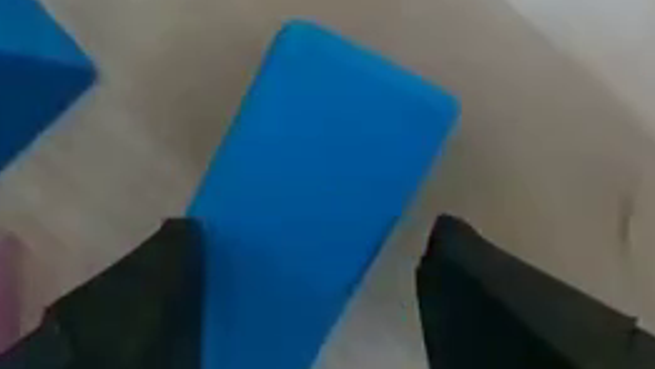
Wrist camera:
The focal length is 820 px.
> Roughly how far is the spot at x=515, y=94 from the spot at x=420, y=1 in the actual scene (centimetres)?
1.8 cm
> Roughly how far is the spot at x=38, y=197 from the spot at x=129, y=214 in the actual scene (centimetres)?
1.4 cm
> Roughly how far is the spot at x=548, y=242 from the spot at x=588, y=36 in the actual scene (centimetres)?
3.0 cm
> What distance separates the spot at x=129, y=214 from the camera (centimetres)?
12.1 cm
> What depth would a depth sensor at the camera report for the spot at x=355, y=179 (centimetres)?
10.2 cm
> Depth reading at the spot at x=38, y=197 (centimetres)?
12.0 cm
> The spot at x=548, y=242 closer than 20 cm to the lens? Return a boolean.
true
